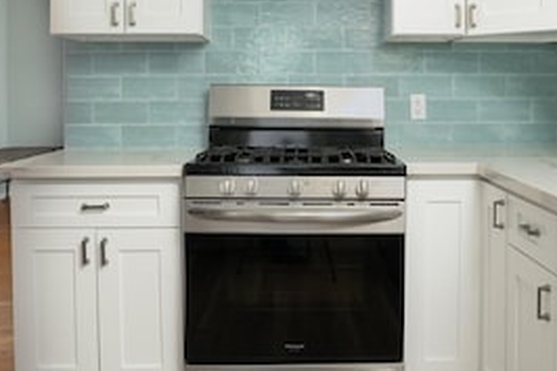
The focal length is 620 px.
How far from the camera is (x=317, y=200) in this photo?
2189 millimetres

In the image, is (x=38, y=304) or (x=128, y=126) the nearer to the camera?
(x=38, y=304)

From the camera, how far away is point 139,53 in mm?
2794

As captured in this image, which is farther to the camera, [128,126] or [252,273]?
[128,126]

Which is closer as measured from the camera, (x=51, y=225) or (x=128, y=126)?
(x=51, y=225)

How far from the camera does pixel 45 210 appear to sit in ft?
7.61

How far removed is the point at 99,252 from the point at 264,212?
62 cm

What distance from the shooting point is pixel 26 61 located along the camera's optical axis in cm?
693

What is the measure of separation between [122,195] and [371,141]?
3.55ft

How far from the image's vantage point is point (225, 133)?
2744 millimetres

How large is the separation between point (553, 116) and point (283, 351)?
160cm

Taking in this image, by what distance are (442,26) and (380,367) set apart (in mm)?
1325

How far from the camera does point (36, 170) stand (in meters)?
2.27

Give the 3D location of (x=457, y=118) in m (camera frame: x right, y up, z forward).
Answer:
(0.82, 0.31, 2.78)

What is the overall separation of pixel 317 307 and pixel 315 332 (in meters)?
0.09

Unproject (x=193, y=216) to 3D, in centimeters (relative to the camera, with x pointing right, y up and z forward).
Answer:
(-29, -10, 223)

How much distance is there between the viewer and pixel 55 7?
2.50 meters

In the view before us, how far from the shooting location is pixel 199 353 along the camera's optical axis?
2.31m

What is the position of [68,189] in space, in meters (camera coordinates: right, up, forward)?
(-0.74, 0.00, 2.30)

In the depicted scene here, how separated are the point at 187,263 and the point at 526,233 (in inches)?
45.1

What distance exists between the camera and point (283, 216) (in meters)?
2.19
